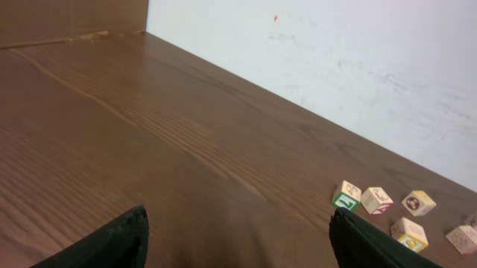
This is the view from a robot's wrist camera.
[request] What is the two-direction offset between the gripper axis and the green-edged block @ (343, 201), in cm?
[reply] 15.2 cm right, 17.2 cm down
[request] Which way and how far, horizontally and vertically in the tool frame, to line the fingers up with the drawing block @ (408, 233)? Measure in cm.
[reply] 22.5 cm right, 18.8 cm down
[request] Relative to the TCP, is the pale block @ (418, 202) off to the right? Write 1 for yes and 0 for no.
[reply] 1
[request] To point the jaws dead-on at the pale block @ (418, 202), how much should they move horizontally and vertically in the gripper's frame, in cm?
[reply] 29.6 cm right, 20.4 cm down
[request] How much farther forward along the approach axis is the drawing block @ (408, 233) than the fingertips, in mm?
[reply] 160 mm
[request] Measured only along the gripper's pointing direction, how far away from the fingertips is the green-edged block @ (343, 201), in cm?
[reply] 20.4 cm
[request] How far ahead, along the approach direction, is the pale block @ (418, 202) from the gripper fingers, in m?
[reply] 0.238 m
